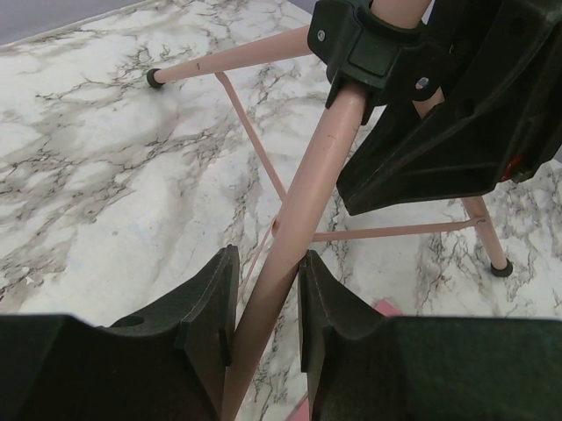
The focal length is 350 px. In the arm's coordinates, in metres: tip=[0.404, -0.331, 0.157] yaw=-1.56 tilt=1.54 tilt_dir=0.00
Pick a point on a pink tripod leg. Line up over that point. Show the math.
Pink tripod leg: at (307, 210)
Spot straight below the gripper: (268, 258)
Offset right in the image ≈ 0.007 m
Offset up in the image ≈ 0.004 m
Image right, in the arm's axes = (cos(yaw), sin(yaw)) = (cos(-1.56), sin(-1.56)) = (0.011, -1.000)
Image up, in the arm's axes = (-sin(yaw), cos(yaw)) = (1.000, 0.011)
Move = offset right × image right + offset up × image up = 0.007 × (0.011, -1.000) + 0.004 × (1.000, 0.011) = (0.004, -0.007) m
Goal = tip + move = (0.404, -0.331) + (0.004, -0.007) = (0.408, -0.338) m
Length of the move = √(0.004² + (-0.007)²) = 0.008 m
Lined up before moving (within 0.02 m)? 0.008 < 0.02, so yes
